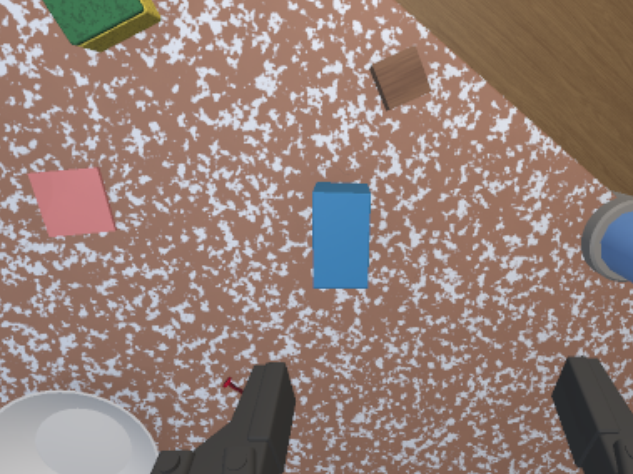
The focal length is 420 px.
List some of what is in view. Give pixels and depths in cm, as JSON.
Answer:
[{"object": "block", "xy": [400, 77], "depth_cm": 34.6}, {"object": "plate", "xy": [69, 456], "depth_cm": 51.2}, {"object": "tile", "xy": [72, 201], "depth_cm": 43.2}]

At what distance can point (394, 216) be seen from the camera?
41.6 cm

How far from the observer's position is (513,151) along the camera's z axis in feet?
1.276

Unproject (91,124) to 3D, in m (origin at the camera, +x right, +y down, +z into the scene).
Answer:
(-0.192, -0.099, 0.416)

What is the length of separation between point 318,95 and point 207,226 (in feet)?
0.537

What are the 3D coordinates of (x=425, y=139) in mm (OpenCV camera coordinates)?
(107, -94, 394)

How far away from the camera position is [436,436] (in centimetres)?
48.3

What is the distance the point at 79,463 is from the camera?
0.514m

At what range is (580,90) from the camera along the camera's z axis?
1.059 m

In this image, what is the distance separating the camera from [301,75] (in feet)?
1.277

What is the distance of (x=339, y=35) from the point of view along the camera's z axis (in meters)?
0.378

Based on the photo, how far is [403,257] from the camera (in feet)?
1.399
